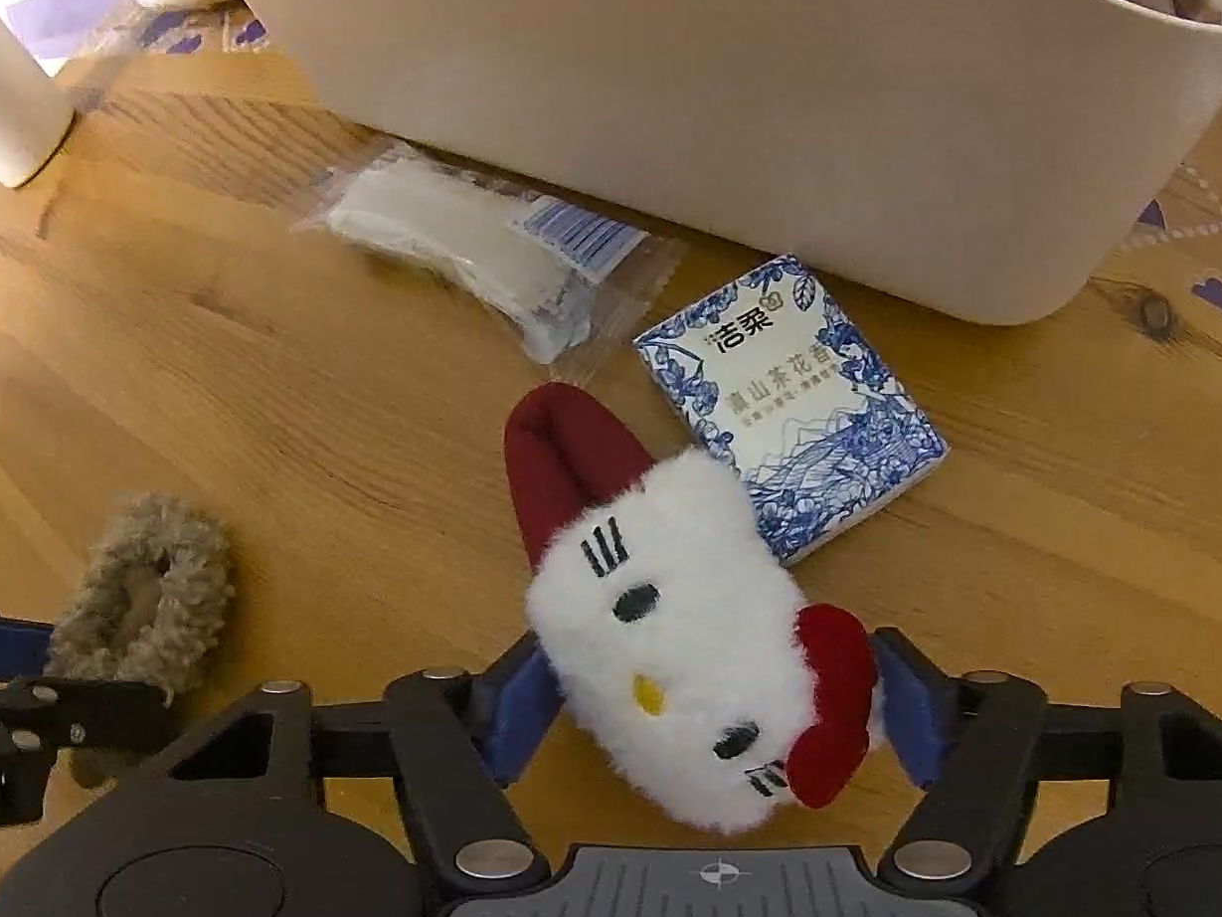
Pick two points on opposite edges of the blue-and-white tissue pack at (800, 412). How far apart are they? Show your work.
Actual size ≈ 6.5 cm
Edges: (714, 290), (872, 513)
Size in pixels = √((872 - 714)² + (513 - 290)²) = 273 px
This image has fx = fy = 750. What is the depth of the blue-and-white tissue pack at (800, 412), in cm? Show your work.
Depth = focal length × actual size / size in pixels = 750 × 6.5 / 273 = 17.9 cm
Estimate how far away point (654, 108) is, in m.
0.147
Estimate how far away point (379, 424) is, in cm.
19.6
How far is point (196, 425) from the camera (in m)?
0.203
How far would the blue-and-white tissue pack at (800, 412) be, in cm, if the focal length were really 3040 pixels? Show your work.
Depth = focal length × actual size / size in pixels = 3040 × 6.5 / 273 = 72.4 cm
